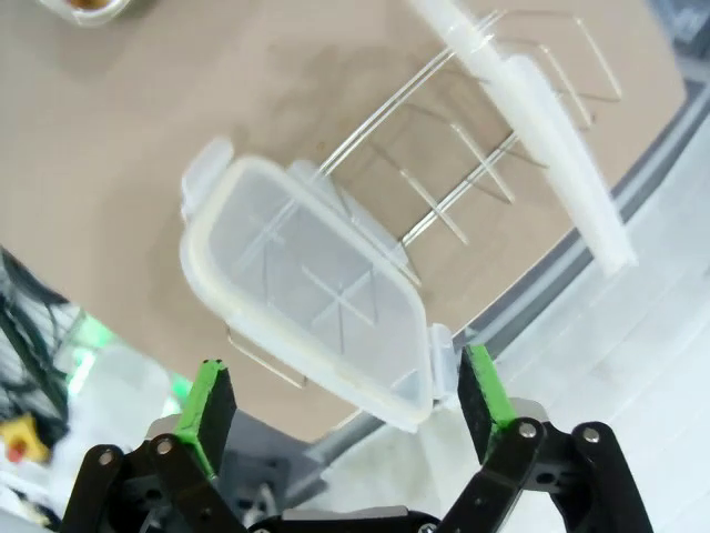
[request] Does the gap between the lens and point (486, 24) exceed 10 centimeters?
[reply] Yes
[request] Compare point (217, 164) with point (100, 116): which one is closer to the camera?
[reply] Point (217, 164)
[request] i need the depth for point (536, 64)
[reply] 27.8 centimeters
